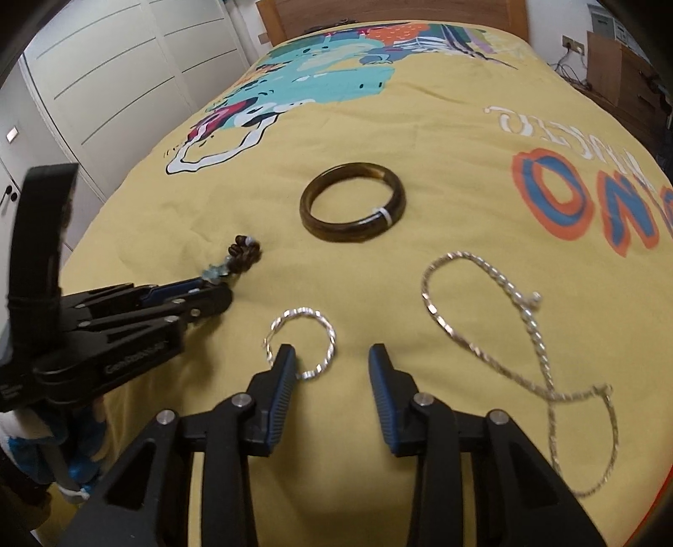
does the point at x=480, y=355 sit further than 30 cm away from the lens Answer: no
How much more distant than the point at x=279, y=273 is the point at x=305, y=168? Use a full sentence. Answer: Taking the point at x=279, y=273 as the reference, the point at x=305, y=168 is farther away by 5.6 cm.
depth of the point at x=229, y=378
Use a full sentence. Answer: The distance from the camera to the point at x=229, y=378 is 12.9 cm.
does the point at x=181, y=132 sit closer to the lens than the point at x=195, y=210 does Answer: no
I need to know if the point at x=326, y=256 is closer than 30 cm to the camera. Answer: yes
